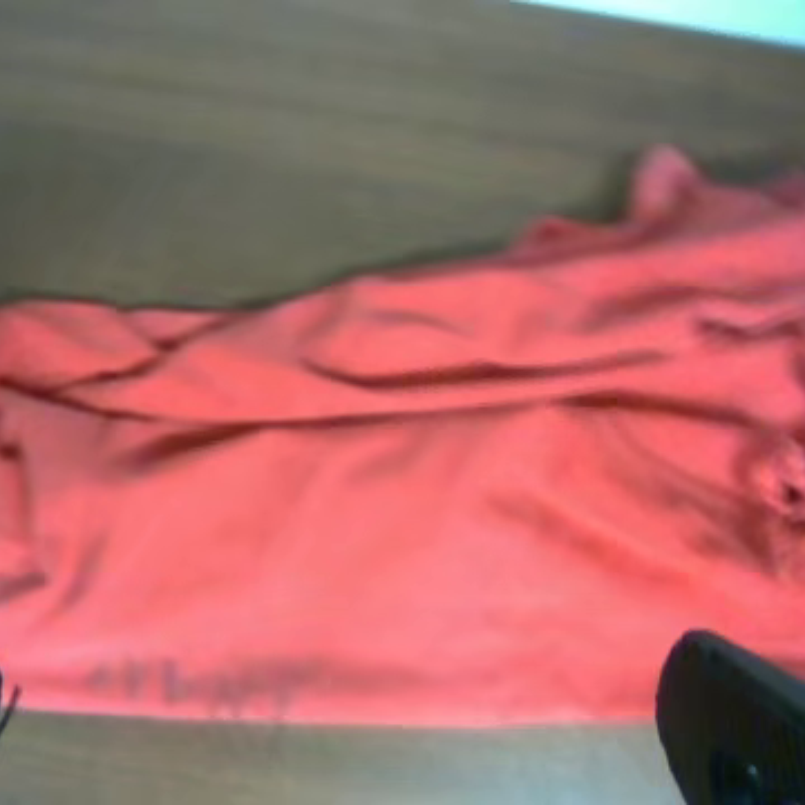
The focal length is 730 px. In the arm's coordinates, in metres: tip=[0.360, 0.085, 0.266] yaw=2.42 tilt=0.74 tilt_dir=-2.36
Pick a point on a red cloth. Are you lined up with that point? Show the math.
Red cloth: pixel (383, 502)
Going straight down, the gripper lands at: (291, 640)
Offset right in the picture ≈ 0.047 m
Offset up in the picture ≈ 0.069 m
Picture right, in the arm's axes = (cos(yaw), sin(yaw)) = (cos(2.42), sin(2.42)) = (-0.751, 0.661)
Picture up, in the arm's axes = (-sin(yaw), cos(yaw)) = (-0.661, -0.751)
Move = offset right × picture right + offset up × picture up = 0.047 × (-0.751, 0.661) + 0.069 × (-0.661, -0.751) = (-0.081, -0.021) m
Goal = tip + move = (0.360, 0.085) + (-0.081, -0.021) = (0.279, 0.064) m
Length of the move = √((-0.081)² + (-0.021)²) = 0.084 m
Lined up (within 0.02 m)? 0.084 ≥ 0.02, so no
